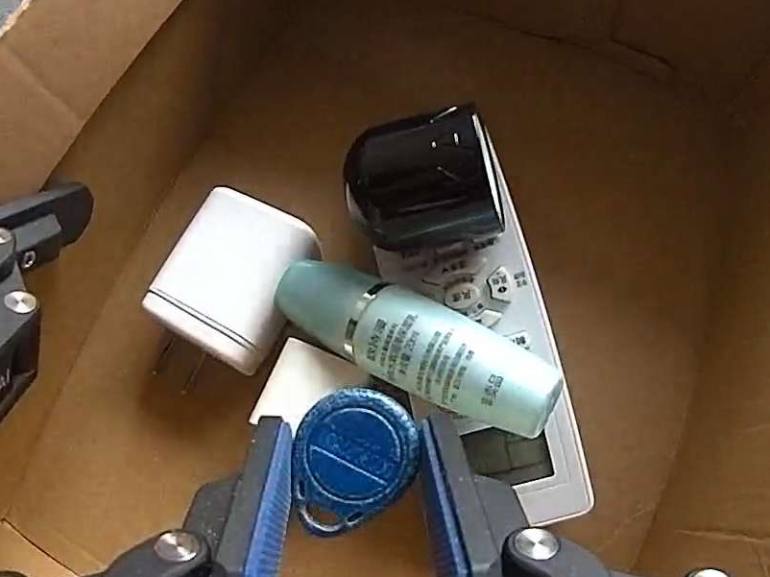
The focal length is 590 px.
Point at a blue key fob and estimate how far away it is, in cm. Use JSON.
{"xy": [358, 458], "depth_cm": 11.9}
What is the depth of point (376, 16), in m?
0.25
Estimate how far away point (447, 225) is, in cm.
16.0
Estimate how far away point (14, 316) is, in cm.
10.2
